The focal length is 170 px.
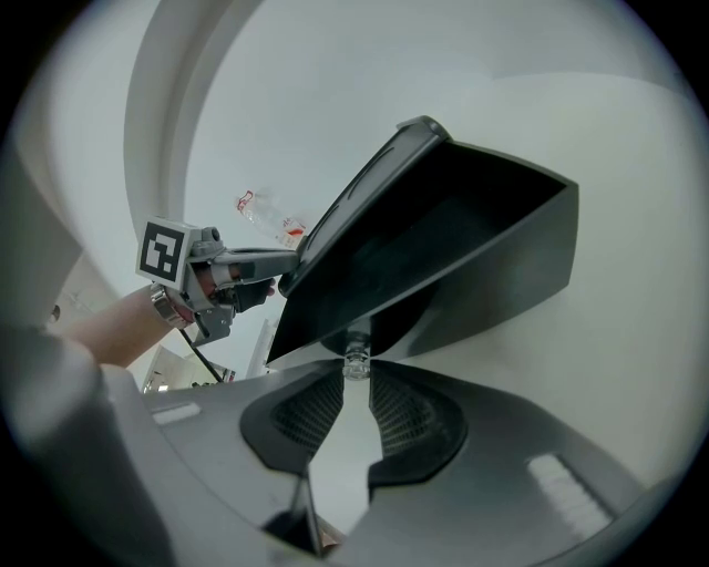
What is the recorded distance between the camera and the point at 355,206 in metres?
0.145

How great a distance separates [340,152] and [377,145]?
94 mm

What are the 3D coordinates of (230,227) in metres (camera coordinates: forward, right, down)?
(0.532, -0.474, -0.200)

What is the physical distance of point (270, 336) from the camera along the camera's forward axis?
36.30 inches

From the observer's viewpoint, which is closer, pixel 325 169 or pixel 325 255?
pixel 325 255

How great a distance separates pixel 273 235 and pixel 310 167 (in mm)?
224

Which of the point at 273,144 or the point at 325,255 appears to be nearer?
the point at 325,255

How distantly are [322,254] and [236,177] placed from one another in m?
0.502

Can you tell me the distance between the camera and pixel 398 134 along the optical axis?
6.66 inches

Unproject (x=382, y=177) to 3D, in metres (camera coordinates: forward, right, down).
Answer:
(0.128, 0.022, -0.087)

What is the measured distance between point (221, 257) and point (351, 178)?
393mm

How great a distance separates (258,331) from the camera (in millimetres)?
1108

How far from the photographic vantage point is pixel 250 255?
178mm

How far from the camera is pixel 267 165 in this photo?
386mm

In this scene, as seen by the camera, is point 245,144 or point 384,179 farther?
point 245,144

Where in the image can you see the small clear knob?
[356,360]

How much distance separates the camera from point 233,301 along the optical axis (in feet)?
0.664

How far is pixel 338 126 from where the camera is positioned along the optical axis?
12.62 inches
